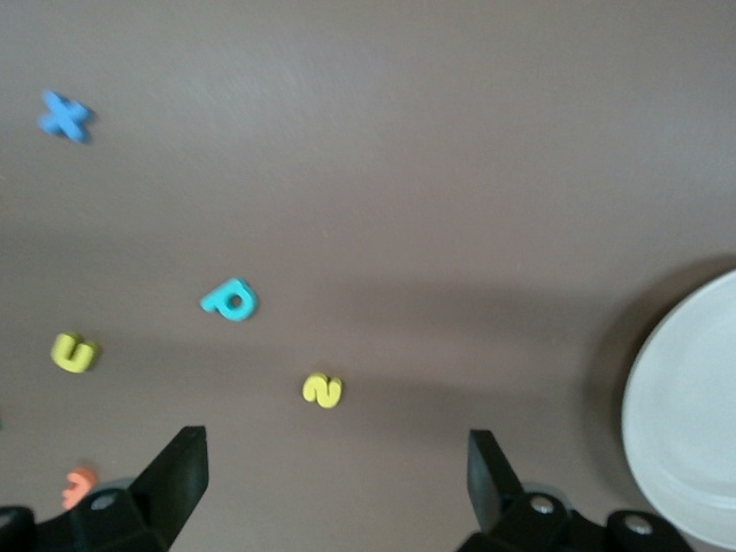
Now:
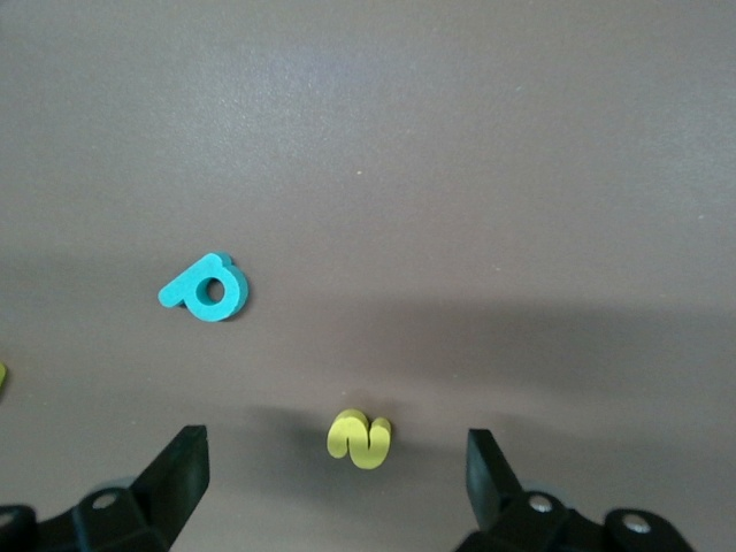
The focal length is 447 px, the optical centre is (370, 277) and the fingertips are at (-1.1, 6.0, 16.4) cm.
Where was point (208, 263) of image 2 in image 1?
[231, 285]
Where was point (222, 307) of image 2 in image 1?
[241, 311]
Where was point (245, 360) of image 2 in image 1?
[254, 343]
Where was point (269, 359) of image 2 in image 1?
[269, 342]
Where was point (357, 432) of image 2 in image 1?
[321, 386]
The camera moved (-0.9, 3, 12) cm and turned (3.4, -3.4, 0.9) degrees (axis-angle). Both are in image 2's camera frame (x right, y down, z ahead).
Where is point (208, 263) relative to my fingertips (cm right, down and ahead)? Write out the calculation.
Same point in image 1: (231, 285)
Lens distortion: small
With the camera's turn undone = (231, 285) rotated by (-3.4, 3.4, -0.9) degrees = (260, 313)
Parallax in x = 260 - 208 = 52 px
Pixels from centre = 260 - 370 = -110 px
Depth = (focal length × move right - pixels from centre × move ahead) / parallax = (447 × (-0.9) - (-110) × 12) / 52 = (-402.3 - (-1320)) / 52 = 917.7 / 52 = 17.6 cm
Right of the camera = (x - centre x) × depth / focal length = (208 - 370) × 17.6 / 447 = -6.4 cm
Down from the camera = (y - centre y) × depth / focal length = (263 - 277) × 17.6 / 447 = -0.6 cm
Offset = (right, down, depth) - fingertips = (-6.4, -0.6, 17.6) - (-1.1, 6.0, 16.4) = (-5.3, -6.6, 1.2) cm
Between the fingers? no
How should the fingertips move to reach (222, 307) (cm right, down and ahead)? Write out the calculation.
Same point in image 1: (241, 311)
Lens distortion: small
With the camera's turn undone = (241, 311) rotated by (-3.4, 3.4, -0.9) degrees = (269, 339)
Parallax in x = 269 - 222 = 47 px
Pixels from centre = 269 - 370 = -101 px
Depth = (focal length × move right - pixels from centre × move ahead) / parallax = (447 × (-0.9) - (-101) × 12) / 47 = (-402.3 - (-1212)) / 47 = 809.7 / 47 = 17.2 cm
Right of the camera = (x - centre x) × depth / focal length = (222 - 370) × 17.2 / 447 = -5.7 cm
Down from the camera = (y - centre y) × depth / focal length = (307 - 277) × 17.2 / 447 = 1.2 cm
Offset = (right, down, depth) - fingertips = (-5.7, 1.2, 17.2) - (-1.1, 6.0, 16.4) = (-4.6, -4.8, 0.8) cm
Between the fingers? no
